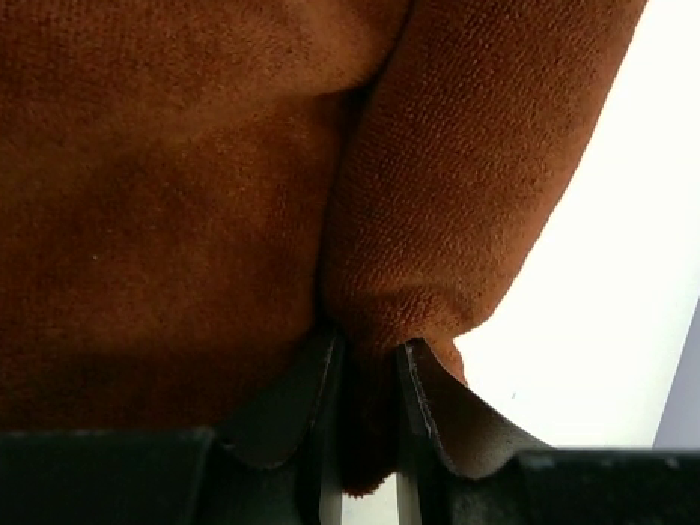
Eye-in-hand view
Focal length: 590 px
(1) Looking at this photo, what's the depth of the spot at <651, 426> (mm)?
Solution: 471 mm
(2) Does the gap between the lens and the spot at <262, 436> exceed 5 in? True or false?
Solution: False
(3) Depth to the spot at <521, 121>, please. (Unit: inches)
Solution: 5.1 in
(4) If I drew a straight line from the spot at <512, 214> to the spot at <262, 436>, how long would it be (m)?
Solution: 0.083 m
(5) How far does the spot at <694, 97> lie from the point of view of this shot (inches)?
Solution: 14.6 in
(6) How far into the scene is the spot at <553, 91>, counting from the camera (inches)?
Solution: 5.1 in
